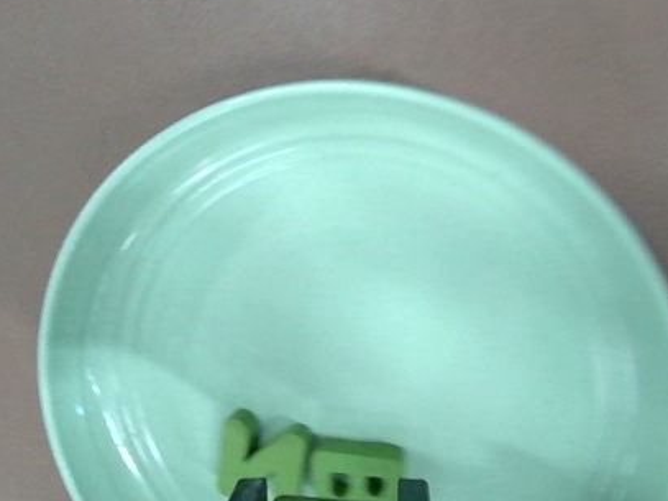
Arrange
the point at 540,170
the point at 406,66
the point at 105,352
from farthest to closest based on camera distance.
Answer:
1. the point at 105,352
2. the point at 406,66
3. the point at 540,170

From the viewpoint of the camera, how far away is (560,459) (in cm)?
19.7

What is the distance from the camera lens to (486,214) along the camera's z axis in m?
0.19

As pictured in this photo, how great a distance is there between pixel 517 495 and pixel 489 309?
0.214 ft

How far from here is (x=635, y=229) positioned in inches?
7.27

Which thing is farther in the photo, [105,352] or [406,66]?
[105,352]

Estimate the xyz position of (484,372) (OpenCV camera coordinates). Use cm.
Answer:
(4.8, 3.9, 19.9)

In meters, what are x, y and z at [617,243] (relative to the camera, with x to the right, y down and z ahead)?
(0.075, -0.002, 0.163)

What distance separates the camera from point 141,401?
22.2 cm

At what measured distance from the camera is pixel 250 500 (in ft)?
0.47

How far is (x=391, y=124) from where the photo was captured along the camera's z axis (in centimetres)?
18.0

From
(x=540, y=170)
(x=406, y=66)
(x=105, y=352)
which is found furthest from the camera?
(x=105, y=352)

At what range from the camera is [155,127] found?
0.691ft

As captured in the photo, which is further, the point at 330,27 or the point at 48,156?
the point at 48,156

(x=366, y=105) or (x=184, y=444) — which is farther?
(x=184, y=444)

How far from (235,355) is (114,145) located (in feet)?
0.26

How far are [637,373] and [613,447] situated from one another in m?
0.03

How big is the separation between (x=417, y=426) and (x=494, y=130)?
10.0cm

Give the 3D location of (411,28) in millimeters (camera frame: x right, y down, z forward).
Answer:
(23, -64, 188)

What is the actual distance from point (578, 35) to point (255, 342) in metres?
0.14

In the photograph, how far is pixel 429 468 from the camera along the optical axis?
20.9cm

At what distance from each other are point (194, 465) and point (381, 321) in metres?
0.09

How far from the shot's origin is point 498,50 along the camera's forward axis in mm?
184
